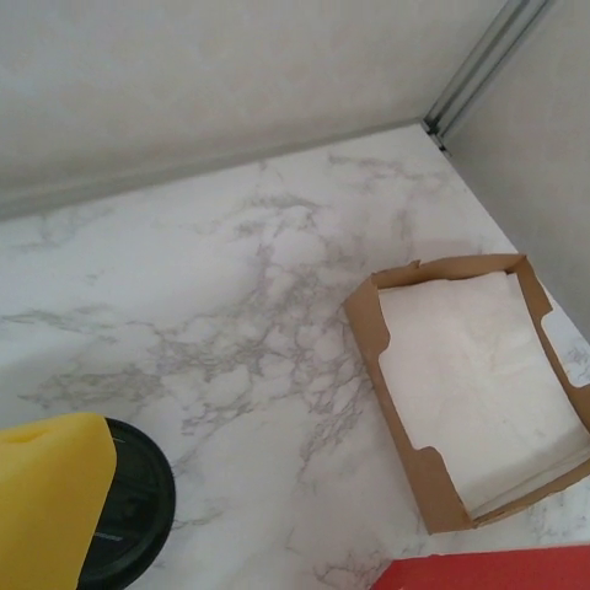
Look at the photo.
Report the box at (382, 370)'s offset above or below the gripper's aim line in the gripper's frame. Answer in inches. down 7.2in
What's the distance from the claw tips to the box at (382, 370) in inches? roughly 12.2in
